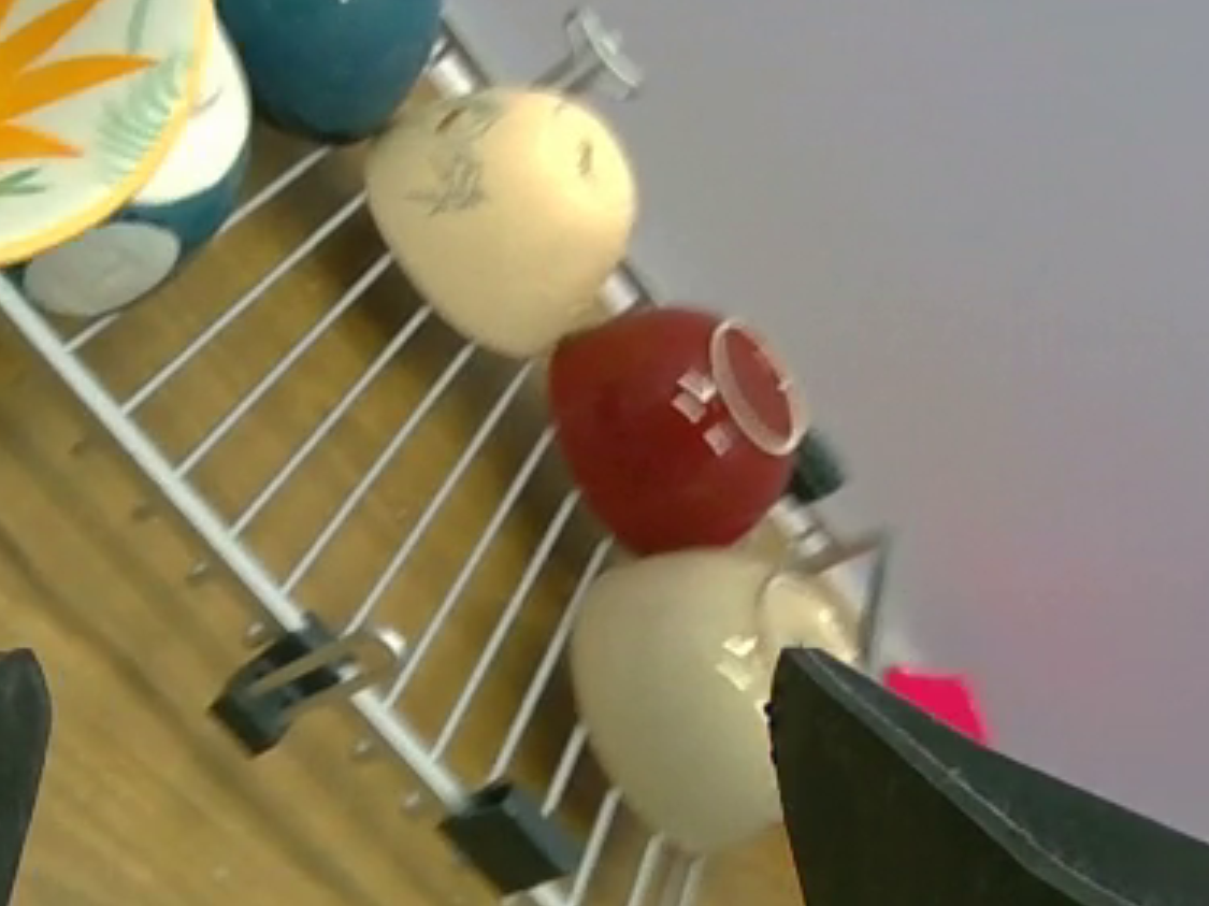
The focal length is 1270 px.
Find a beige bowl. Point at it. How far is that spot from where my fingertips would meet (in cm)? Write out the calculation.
Where the fingertips would meet: pixel (401, 680), depth: about 14.9 cm
Beige bowl: pixel (498, 191), depth: about 46.9 cm
Ahead = object depth - fingertip depth = 46.9 - 14.9 = 32.0 cm
Right of the fingertips: about 2.2 cm
Down from the fingertips: about -13.9 cm
Straight-line distance = sqrt(ahead^2 + right^2 + down^2) = sqrt(32.0^2 + 2.2^2 + (-13.9)^2) = 35.0 cm
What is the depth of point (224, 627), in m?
0.412
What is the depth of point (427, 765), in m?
0.356
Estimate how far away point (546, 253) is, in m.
0.477
